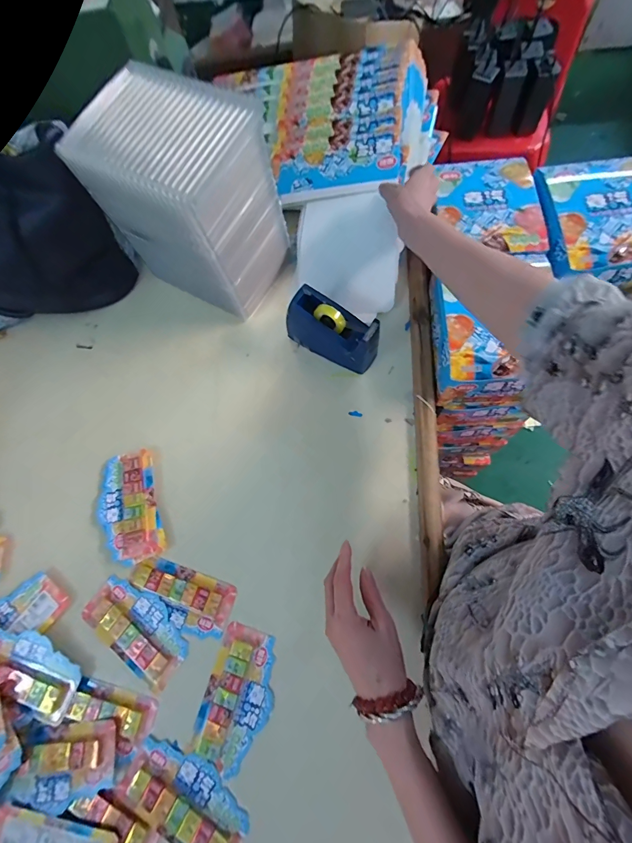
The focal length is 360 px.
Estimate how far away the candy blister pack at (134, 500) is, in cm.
50.5
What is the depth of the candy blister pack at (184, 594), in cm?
46.6
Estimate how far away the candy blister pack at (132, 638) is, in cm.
46.3
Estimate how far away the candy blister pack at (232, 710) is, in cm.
42.7
